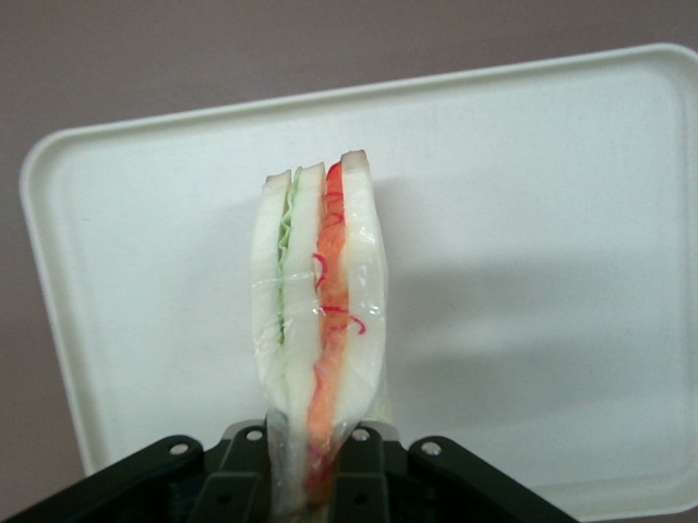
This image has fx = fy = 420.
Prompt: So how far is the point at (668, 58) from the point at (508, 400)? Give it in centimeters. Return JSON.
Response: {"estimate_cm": 20.8}

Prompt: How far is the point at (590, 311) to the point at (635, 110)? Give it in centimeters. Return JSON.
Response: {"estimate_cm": 11.4}

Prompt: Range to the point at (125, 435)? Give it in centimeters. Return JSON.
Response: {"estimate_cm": 26.5}

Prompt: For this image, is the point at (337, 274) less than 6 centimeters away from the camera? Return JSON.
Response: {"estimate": false}

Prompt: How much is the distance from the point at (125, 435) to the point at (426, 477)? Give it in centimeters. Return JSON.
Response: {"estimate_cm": 23.3}

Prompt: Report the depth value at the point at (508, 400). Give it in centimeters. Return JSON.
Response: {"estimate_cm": 25.4}

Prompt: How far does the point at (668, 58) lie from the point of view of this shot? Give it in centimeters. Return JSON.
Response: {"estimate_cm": 22.6}

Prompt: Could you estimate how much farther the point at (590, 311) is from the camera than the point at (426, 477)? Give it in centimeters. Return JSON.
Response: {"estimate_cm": 14.1}

